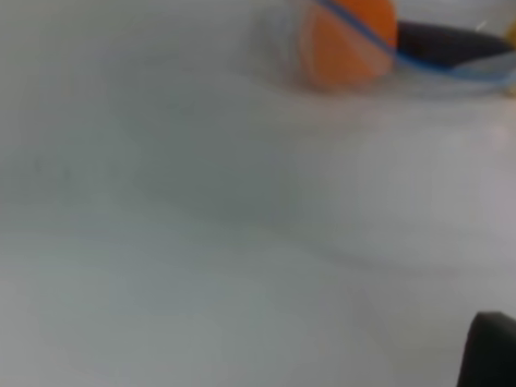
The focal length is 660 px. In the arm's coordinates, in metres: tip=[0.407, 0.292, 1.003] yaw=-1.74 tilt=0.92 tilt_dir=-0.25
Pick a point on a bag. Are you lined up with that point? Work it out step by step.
Bag: pixel (419, 34)
Where the gripper would land if it went straight down: below the image
Offset right in the image ≈ 0.201 m
Offset up in the image ≈ 0.319 m
Image right, in the arm's axes = (cos(yaw), sin(yaw)) = (cos(-1.74), sin(-1.74)) = (-0.168, -0.986)
Image up, in the arm's axes = (-sin(yaw), cos(yaw)) = (0.986, -0.168)
Move = offset right × image right + offset up × image up = 0.201 × (-0.168, -0.986) + 0.319 × (0.986, -0.168) = (0.281, -0.252) m
Target = tip + move = (0.407, 0.292) + (0.281, -0.252) = (0.688, 0.040) m
Distance to move = √(0.281² + (-0.252)²) = 0.377 m
Lined up (within 0.02 m)? 0.377 ≥ 0.02, so no
